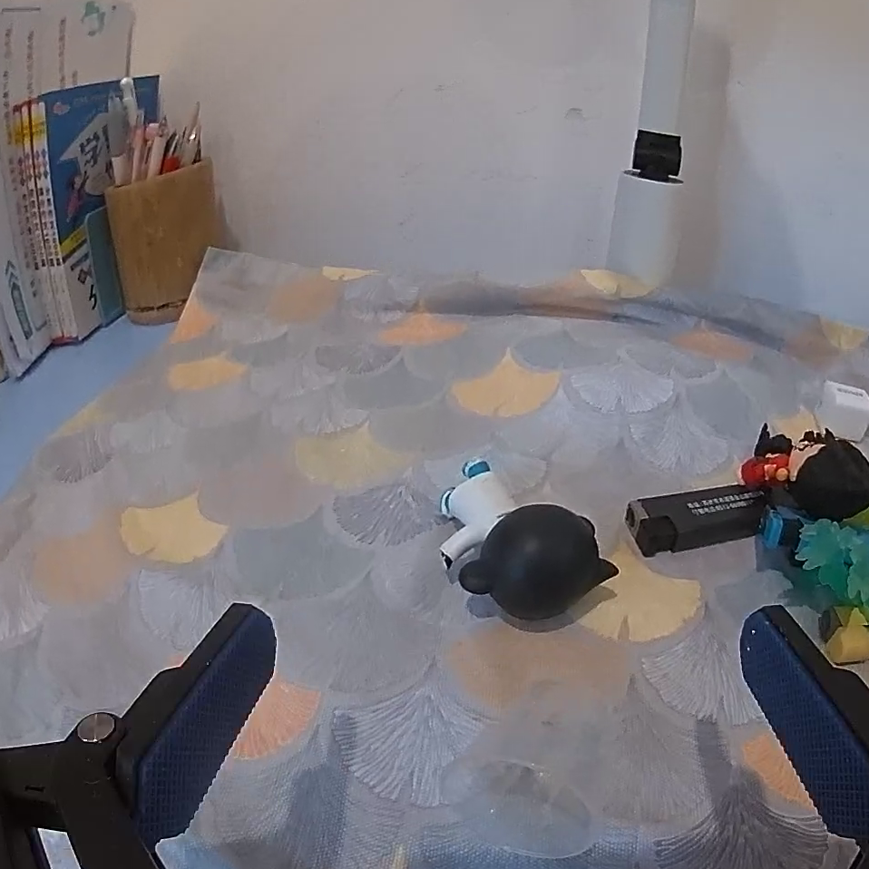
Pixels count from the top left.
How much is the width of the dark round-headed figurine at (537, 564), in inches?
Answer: Roughly 1.6 in.
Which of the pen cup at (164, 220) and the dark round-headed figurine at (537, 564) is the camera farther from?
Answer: Probably the pen cup.
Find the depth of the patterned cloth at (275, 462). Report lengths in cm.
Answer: Somewhere near 24.4 cm.
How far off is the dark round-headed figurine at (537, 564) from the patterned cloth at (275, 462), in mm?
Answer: Looks like 141 mm.
